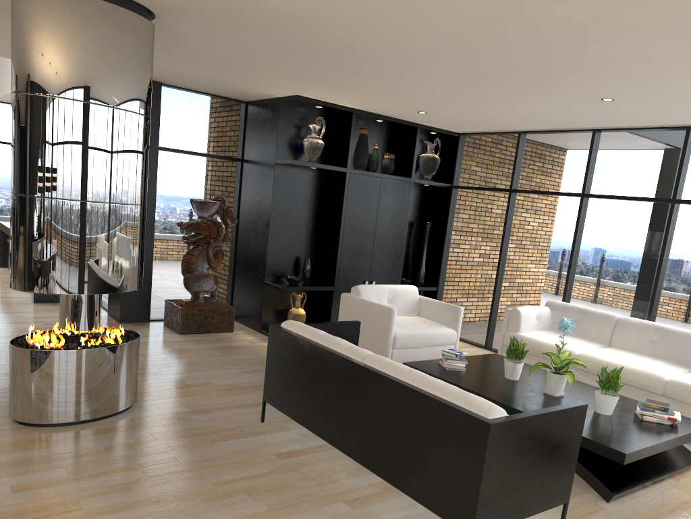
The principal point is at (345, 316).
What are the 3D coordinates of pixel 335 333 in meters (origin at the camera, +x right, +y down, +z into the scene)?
(-0.08, 0.13, 4.60)

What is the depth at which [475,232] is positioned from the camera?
7.89 metres

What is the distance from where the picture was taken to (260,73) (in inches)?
218

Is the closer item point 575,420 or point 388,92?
point 575,420

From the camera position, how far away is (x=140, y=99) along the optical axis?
153 inches

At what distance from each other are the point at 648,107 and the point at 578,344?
225 cm

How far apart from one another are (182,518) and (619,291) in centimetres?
518

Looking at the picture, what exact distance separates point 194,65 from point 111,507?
4112 millimetres

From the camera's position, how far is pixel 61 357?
3.84m

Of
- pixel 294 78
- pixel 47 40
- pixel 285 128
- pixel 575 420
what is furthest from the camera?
pixel 285 128

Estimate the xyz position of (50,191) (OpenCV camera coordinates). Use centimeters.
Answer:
(-179, -76, 361)

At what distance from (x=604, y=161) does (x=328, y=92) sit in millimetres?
3059

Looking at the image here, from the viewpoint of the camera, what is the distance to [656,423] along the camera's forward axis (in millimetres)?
4305

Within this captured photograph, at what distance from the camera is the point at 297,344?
13.1ft

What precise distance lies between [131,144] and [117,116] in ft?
0.63

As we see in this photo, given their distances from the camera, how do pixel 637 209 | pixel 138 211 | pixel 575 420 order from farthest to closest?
pixel 637 209, pixel 138 211, pixel 575 420

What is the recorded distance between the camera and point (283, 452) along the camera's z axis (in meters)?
3.94

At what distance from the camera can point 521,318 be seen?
625 cm

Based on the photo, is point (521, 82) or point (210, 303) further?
point (210, 303)

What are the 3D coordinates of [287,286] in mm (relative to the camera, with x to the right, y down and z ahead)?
(-675, -344, 6884)

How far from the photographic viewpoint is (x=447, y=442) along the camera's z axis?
2.93 m

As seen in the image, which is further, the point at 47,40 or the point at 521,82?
the point at 521,82

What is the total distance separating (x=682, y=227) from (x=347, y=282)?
3662 millimetres
